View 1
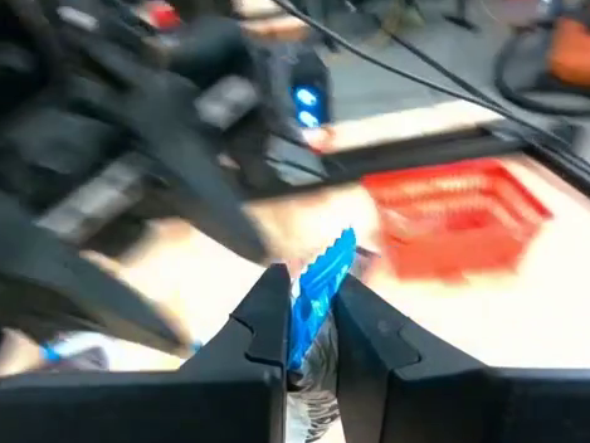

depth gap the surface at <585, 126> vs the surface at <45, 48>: 2136 mm
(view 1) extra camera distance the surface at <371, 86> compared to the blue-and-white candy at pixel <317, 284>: 2867 mm
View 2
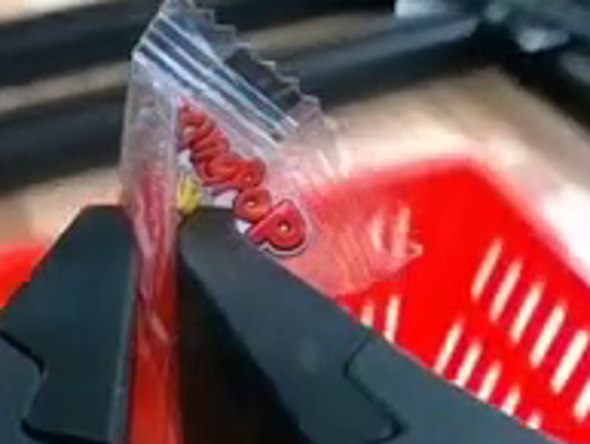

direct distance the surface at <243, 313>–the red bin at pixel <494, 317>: 169 mm
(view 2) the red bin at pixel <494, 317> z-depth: 242 mm
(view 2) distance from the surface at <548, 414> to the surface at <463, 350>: 26 mm
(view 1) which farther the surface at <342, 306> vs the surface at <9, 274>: the surface at <9, 274>
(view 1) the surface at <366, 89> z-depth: 2901 mm
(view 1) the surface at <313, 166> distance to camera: 548 mm
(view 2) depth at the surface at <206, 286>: 86 mm
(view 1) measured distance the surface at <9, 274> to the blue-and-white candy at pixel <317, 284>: 92 mm
